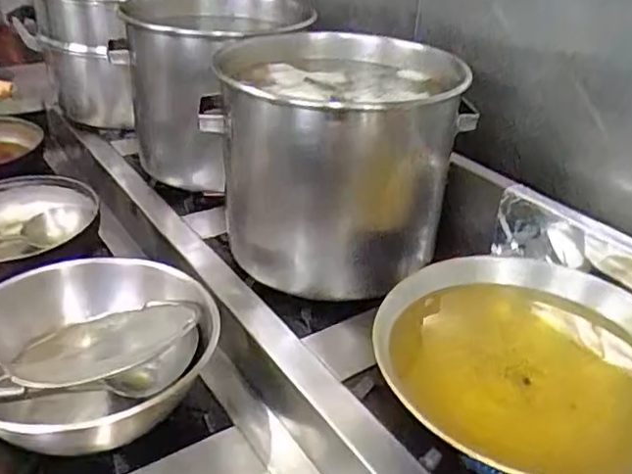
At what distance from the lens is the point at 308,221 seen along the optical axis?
0.994 meters

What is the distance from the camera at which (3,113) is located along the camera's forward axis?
1664mm

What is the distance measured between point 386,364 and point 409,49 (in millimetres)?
498

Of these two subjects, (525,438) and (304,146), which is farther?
(304,146)

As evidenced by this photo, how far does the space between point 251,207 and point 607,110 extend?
0.611m

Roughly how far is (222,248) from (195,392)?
27.9 cm

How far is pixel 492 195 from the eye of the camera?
91.9 cm

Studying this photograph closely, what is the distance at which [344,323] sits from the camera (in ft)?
2.816

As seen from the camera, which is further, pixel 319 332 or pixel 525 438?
pixel 319 332

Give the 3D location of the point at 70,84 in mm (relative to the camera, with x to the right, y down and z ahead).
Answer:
(-683, -424, 1681)

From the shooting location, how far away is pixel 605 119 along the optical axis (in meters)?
0.943

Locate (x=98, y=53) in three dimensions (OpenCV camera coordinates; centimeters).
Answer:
(-52.2, -44.1, 145.0)

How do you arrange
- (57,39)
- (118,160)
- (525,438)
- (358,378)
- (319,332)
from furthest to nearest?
(57,39) → (118,160) → (319,332) → (358,378) → (525,438)

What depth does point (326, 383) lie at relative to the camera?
29.64 inches

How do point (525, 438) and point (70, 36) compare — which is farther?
point (70, 36)

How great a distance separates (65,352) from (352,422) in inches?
16.11

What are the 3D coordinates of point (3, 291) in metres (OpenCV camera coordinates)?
(-0.454, 0.079, 0.881)

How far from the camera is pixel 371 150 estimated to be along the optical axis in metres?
0.828

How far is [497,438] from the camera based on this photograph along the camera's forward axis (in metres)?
0.696

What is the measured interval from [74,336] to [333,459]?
0.416m

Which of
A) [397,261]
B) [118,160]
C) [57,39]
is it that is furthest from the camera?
[57,39]

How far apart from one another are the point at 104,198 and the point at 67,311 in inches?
21.17

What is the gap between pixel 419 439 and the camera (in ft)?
2.190
